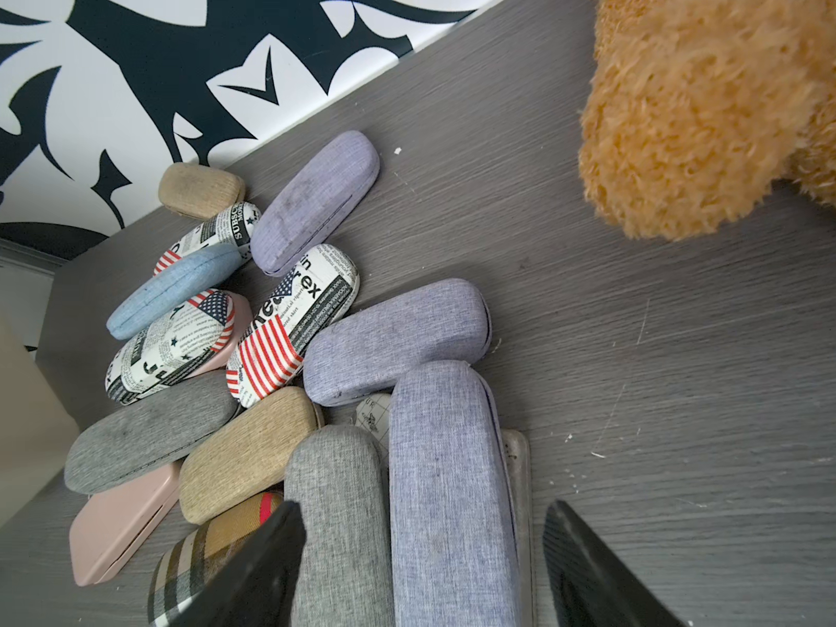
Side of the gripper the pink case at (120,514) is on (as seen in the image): left
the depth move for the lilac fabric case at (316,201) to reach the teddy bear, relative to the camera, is closer
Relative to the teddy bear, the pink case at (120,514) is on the left in the image.
